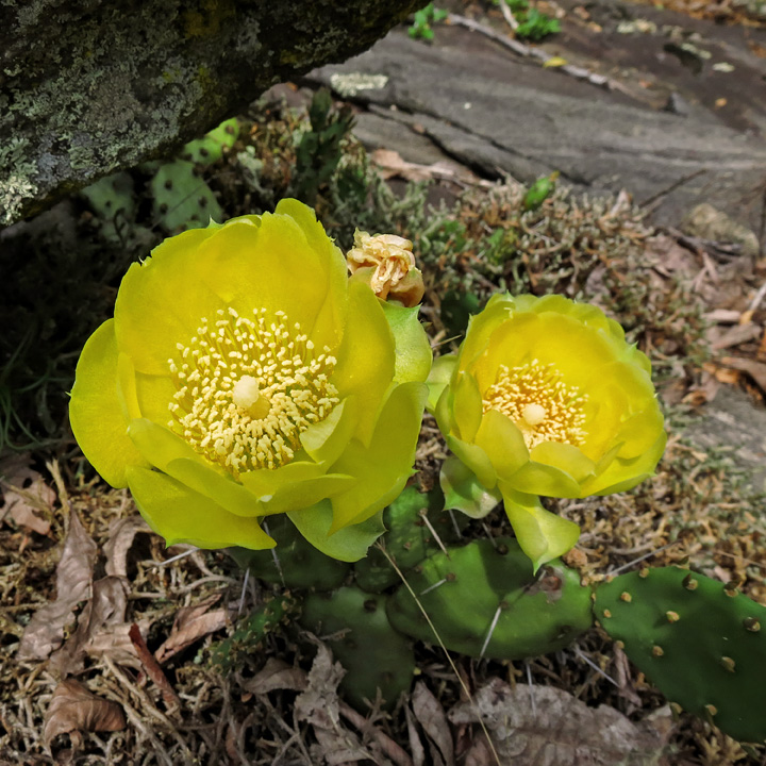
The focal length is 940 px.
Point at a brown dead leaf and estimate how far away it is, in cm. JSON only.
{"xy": [556, 729], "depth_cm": 27.5}
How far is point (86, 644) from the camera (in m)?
0.283
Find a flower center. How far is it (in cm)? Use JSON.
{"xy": [249, 390], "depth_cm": 22.3}
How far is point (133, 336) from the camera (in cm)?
22.4
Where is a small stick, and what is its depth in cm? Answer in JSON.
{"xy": [153, 669], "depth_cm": 27.9}
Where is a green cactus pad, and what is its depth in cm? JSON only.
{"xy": [493, 601], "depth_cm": 25.3}
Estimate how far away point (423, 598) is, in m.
0.258
